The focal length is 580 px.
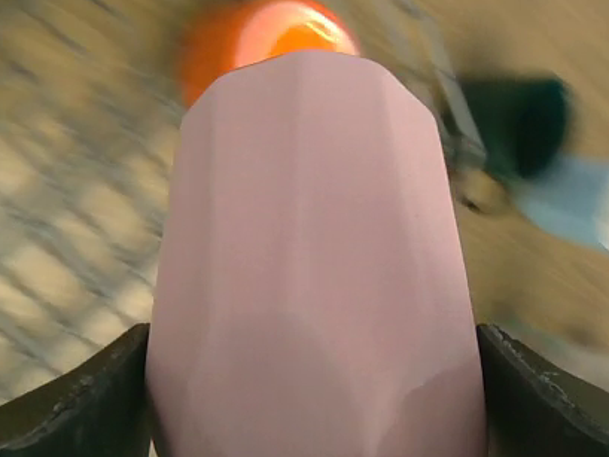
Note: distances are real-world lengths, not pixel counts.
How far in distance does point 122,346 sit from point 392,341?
0.208 ft

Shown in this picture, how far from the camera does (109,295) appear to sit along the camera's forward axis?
40.4 cm

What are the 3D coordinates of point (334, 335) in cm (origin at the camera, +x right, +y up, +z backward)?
(0.5, -1.9, -10.1)

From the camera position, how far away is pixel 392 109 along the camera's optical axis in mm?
138

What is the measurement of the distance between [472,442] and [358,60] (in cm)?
9.1

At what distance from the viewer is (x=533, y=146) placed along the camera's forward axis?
1.658 ft

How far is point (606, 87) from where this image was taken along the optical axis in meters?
0.646

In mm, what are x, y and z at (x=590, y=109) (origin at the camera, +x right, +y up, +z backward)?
(317, 133, -639)

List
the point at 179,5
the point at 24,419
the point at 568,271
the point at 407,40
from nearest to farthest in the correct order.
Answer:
the point at 24,419 < the point at 179,5 < the point at 407,40 < the point at 568,271

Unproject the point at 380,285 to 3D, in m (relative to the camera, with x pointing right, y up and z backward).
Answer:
(0.014, -0.011, -0.109)

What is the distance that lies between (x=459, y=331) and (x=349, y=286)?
0.027 metres

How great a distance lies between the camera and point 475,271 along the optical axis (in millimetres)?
600

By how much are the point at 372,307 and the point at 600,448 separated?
44 millimetres

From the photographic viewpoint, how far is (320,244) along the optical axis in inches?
4.35

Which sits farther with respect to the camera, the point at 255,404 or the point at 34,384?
the point at 34,384

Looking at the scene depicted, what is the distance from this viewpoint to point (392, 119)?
13.5 centimetres

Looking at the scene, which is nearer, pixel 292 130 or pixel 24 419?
pixel 24 419

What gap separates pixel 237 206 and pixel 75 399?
4.7 cm

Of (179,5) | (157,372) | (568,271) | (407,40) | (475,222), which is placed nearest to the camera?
(157,372)

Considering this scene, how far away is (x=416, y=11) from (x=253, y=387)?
45.1cm

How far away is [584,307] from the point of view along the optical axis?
0.729 metres

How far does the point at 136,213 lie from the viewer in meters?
0.401

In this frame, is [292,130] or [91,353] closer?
[292,130]
